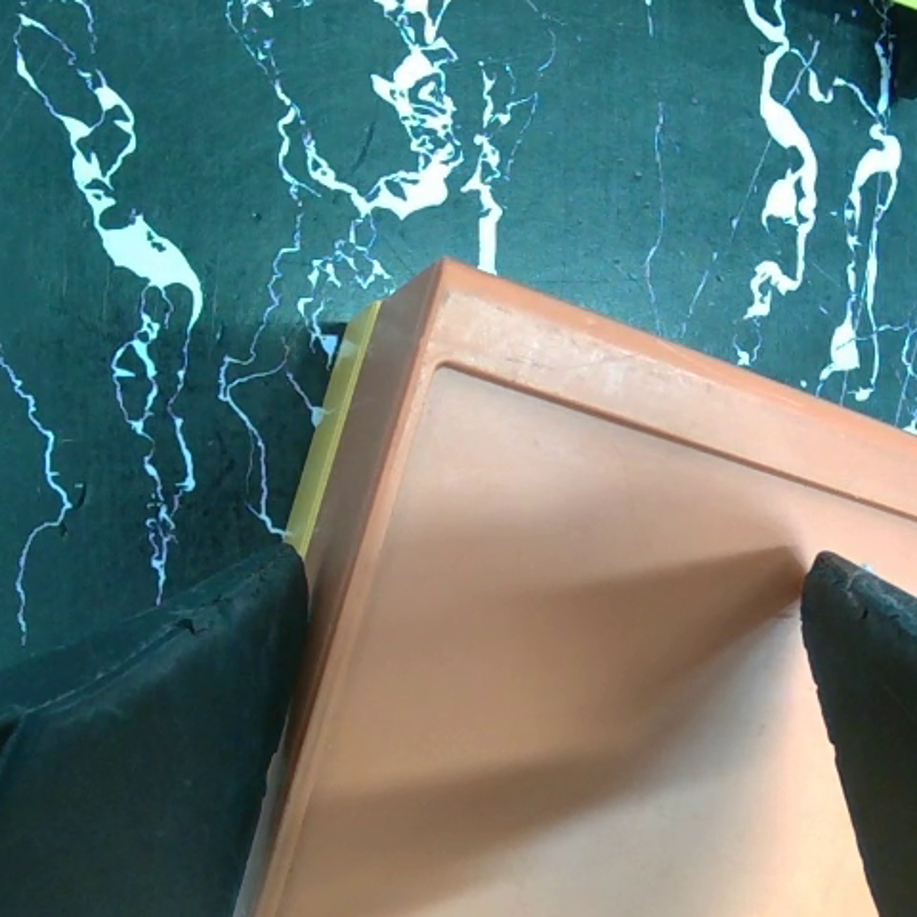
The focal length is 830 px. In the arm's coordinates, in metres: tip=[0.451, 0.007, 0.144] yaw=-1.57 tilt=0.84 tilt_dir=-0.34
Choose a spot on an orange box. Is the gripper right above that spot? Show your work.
Orange box: at (577, 495)
Where the gripper would land: (552, 564)
Gap right in the image ≈ -0.001 m
Gap up in the image ≈ 0.015 m
Image right, in the arm's axes = (cos(yaw), sin(yaw)) = (cos(-1.57), sin(-1.57)) = (0.001, -1.000)
Image up, in the arm's axes = (-sin(yaw), cos(yaw)) = (1.000, 0.001)
Move = gap right × image right + gap up × image up = -0.001 × (0.001, -1.000) + 0.015 × (1.000, 0.001) = (0.015, 0.001) m
Goal = tip + move = (0.451, 0.007) + (0.015, 0.001) = (0.466, 0.008) m
Length of the move = √(0.015² + 0.001²) = 0.015 m
Lined up (within 0.02 m)? 0.015 < 0.02, so yes
